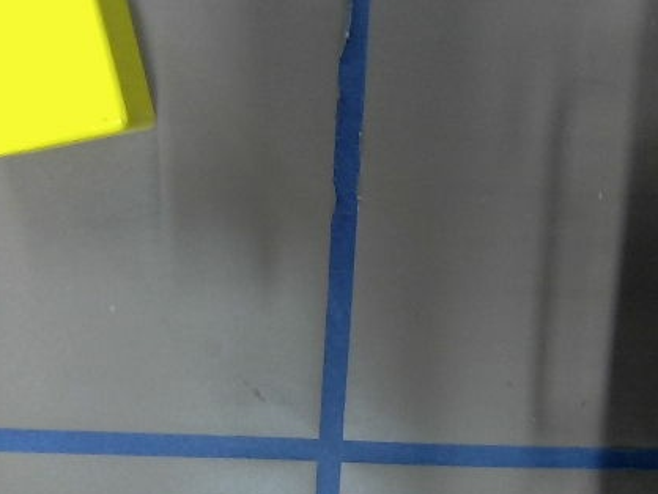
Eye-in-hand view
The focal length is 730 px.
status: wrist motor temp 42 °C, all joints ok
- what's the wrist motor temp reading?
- 42 °C
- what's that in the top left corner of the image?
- a yellow block
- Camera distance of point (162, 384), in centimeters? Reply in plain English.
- Point (162, 384) has a depth from the camera of 29.1 centimetres.
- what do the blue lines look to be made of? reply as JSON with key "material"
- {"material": "tape"}
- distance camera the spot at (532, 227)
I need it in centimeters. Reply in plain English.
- The z-distance from the camera to the spot at (532, 227) is 28.8 centimetres.
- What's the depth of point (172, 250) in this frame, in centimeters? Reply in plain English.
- The distance from the camera to point (172, 250) is 28.3 centimetres.
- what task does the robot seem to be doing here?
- unclear, maybe block handling
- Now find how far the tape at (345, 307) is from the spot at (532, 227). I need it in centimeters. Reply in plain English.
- The vector from the spot at (532, 227) to the tape at (345, 307) has a length of 8.1 centimetres.
